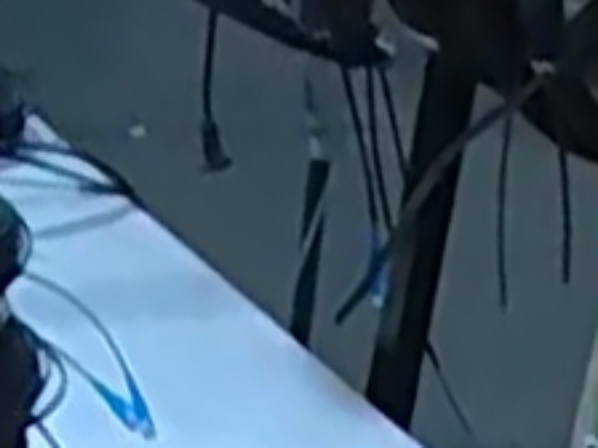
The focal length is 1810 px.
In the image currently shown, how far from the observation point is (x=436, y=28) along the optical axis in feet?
4.628

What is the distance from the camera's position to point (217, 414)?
155.5cm

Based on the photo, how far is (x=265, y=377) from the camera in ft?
5.288

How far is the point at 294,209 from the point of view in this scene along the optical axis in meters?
2.797

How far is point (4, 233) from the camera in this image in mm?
1020

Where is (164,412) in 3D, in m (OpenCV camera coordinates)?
(-0.111, 0.155, 1.515)

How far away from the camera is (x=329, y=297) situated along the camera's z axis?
288.0 cm

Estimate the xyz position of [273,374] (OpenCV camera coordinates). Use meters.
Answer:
(-0.022, 0.133, 1.617)

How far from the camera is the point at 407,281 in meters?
1.594

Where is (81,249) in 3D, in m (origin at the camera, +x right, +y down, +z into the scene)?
(-0.225, 0.026, 1.897)

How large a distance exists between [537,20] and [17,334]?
0.393 meters

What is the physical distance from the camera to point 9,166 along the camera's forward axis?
6.721 ft

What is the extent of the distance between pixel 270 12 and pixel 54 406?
75.7 centimetres

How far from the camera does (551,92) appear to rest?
1194 mm
